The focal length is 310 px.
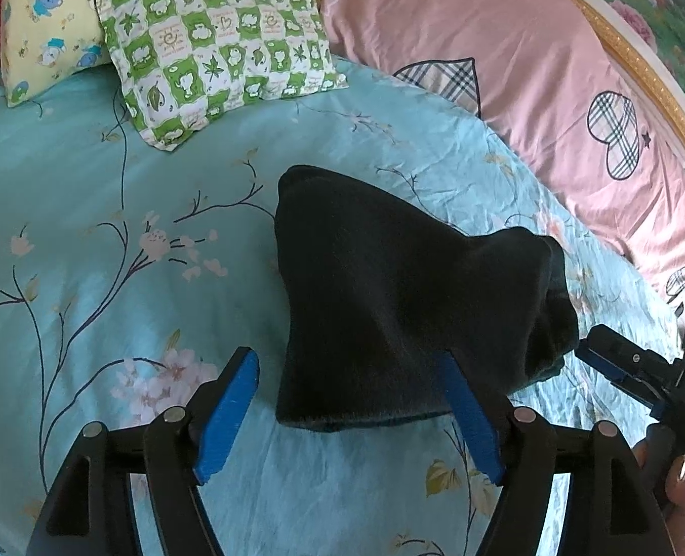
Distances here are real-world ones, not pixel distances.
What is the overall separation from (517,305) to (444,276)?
0.059 metres

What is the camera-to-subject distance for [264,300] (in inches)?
7.80

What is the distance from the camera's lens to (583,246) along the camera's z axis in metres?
0.474

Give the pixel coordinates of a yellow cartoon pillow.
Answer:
(47, 16)

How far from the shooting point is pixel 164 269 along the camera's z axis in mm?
178

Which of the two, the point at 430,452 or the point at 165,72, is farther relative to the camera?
the point at 165,72

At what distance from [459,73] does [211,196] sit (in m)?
0.476

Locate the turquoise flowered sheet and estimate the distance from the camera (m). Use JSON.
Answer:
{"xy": [103, 284], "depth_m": 0.152}

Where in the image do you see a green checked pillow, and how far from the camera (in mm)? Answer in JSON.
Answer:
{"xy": [219, 51], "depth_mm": 255}

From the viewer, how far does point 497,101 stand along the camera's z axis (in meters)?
0.446

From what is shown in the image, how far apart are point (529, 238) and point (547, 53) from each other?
0.431m

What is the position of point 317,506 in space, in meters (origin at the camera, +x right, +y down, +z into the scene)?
(-0.014, 0.120, 0.131)

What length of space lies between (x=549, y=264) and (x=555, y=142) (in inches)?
16.87

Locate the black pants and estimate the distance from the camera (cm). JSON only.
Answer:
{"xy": [397, 314], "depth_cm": 14.9}

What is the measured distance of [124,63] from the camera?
0.652ft

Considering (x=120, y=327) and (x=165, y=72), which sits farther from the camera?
(x=165, y=72)

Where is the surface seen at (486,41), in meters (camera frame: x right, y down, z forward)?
(0.244, -0.402, 0.376)

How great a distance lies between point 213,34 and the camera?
238mm

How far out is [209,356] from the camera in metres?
0.161

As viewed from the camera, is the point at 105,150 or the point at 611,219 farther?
the point at 611,219

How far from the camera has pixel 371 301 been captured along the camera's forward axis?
0.142 m
